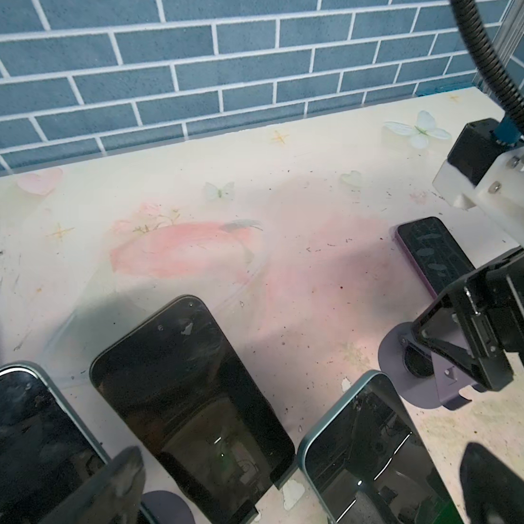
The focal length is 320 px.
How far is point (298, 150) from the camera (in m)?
0.504
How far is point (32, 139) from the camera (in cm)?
43.8
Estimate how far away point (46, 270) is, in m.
0.357
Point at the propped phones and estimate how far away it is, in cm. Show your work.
Pixel: (195, 395)
Edge pixels: (136, 327), (262, 496)
Size in the image = √((262 - 136)² + (496 - 327)²) = 211 px
Actual size ≈ 14.4 cm
Distance from the camera = focal length · actual size / size in the image = 320 · 14.4 / 211 = 21.8 cm
